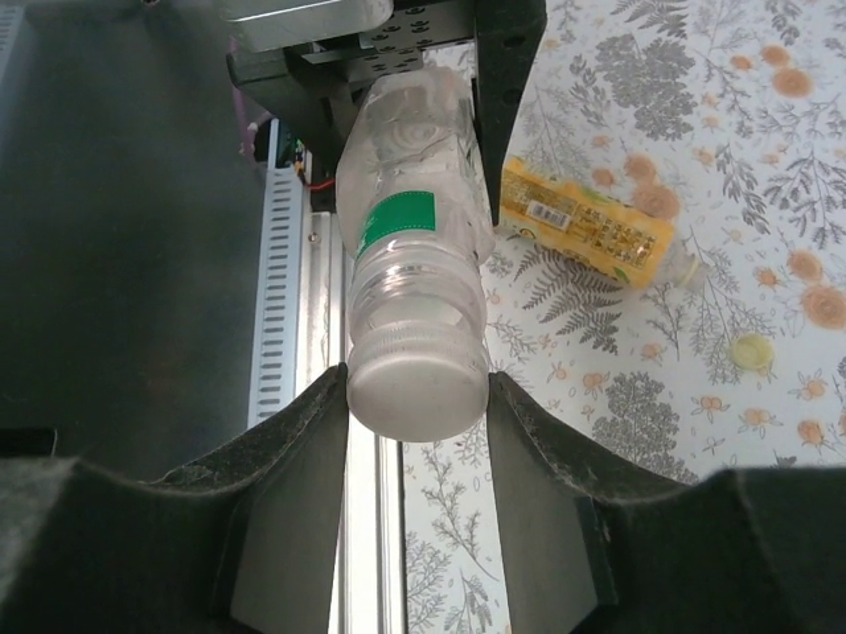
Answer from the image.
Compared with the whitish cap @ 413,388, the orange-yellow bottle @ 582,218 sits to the right in the photo.
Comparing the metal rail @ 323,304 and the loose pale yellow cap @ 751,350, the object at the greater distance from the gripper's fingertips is the loose pale yellow cap.
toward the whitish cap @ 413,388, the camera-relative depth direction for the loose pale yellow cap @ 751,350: closer
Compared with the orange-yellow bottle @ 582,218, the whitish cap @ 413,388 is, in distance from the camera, closer.
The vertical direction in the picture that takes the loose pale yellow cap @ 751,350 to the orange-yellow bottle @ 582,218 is up.
